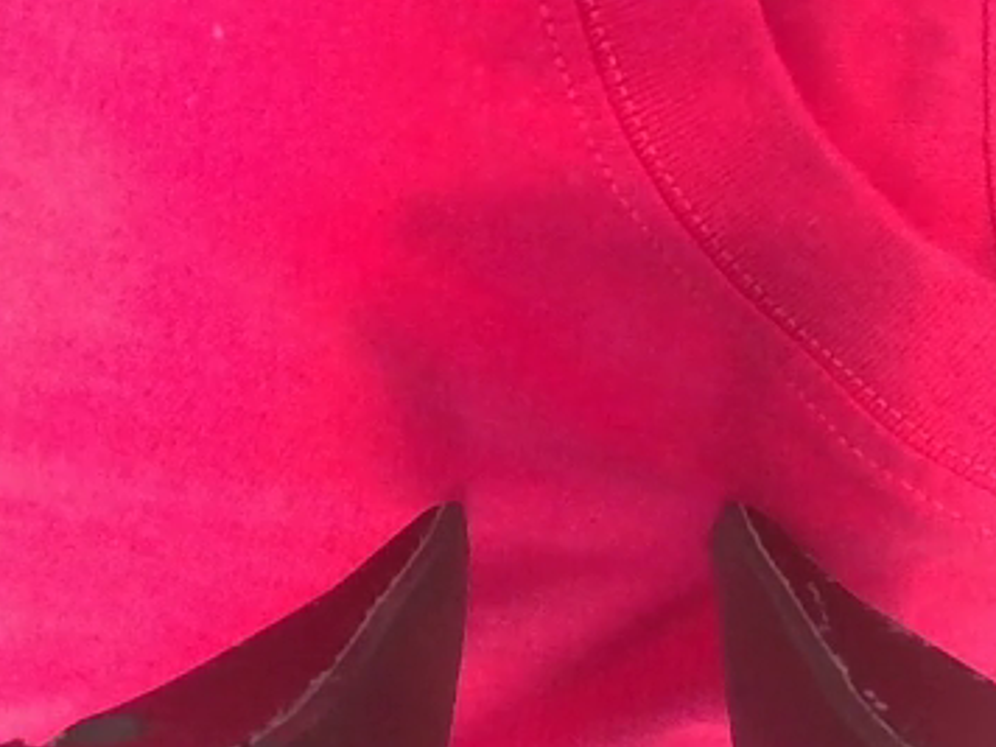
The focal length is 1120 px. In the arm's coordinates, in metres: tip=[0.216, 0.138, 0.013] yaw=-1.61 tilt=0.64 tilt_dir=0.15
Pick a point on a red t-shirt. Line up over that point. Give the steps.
Red t-shirt: at (258, 138)
Where the gripper would land: (615, 512)
Gap right in the image ≈ -0.044 m
Gap up in the image ≈ 0.050 m
Image right, in the arm's axes = (cos(yaw), sin(yaw)) = (cos(-1.61), sin(-1.61)) = (-0.039, -0.999)
Image up, in the arm's axes = (-sin(yaw), cos(yaw)) = (0.999, -0.039)
Move = gap right * image right + gap up * image up = -0.044 * (-0.039, -0.999) + 0.050 * (0.999, -0.039) = (0.052, 0.042) m
Target = tip + move = (0.216, 0.138) + (0.052, 0.042) = (0.268, 0.180) m
Distance to move = sqrt(0.052^2 + 0.042^2) = 0.067 m
Lined up before moving (within 0.02 m)? 0.067 >= 0.02, so no
